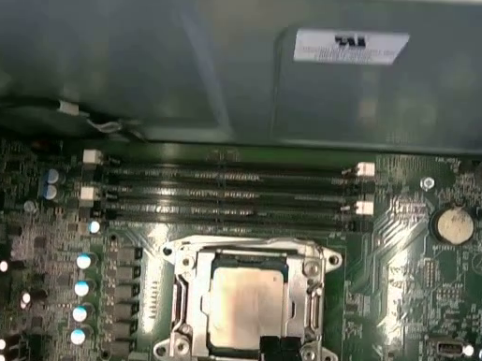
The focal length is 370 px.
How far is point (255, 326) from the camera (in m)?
0.20
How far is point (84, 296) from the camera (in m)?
0.21
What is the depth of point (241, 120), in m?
0.18
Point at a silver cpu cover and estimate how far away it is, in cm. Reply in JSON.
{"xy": [242, 290], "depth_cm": 20.1}
